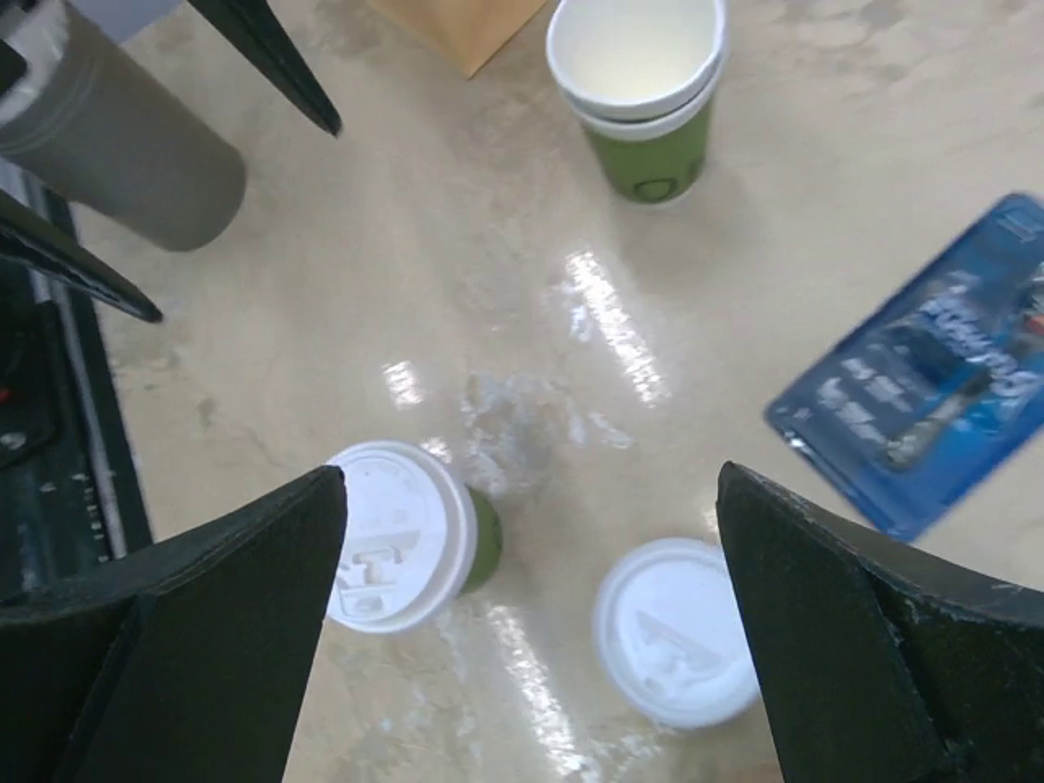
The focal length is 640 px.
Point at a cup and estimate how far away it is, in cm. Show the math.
Position in the image: (628, 61)
Edges: (548, 61), (718, 61)
Size in the image = 718 - 548 = 170 px
Actual size ≈ 8.2 cm
Distance from the camera = focal length × actual size / size in the image = 640 × 8.2 / 170 = 30.9 cm
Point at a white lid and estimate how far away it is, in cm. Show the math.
Position in the image: (669, 627)
Edges: (645, 545), (694, 728)
Size in the image = √((694 - 645)² + (728 - 545)²) = 189 px
Actual size ≈ 9.4 cm
Distance from the camera = focal length × actual size / size in the image = 640 × 9.4 / 189 = 31.8 cm
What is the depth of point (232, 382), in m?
0.478
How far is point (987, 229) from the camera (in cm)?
36.8
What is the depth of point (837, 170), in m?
0.401
